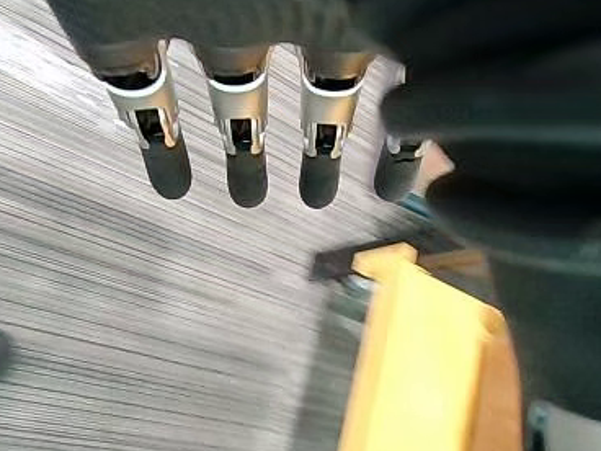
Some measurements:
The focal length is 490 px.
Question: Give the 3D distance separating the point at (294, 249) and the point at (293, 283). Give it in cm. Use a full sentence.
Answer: The straight-line distance between the point at (294, 249) and the point at (293, 283) is 5.1 cm.

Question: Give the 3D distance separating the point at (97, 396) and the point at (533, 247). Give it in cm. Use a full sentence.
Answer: The straight-line distance between the point at (97, 396) and the point at (533, 247) is 59.9 cm.

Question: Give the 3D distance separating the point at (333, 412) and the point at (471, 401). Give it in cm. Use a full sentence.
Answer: The straight-line distance between the point at (333, 412) and the point at (471, 401) is 21.7 cm.

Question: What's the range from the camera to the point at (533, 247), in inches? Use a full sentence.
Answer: The depth of the point at (533, 247) is 2.1 in.

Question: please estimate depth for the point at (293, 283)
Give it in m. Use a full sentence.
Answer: The distance from the camera to the point at (293, 283) is 0.718 m.

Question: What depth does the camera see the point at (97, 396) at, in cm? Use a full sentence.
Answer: The camera is separated from the point at (97, 396) by 55.5 cm.

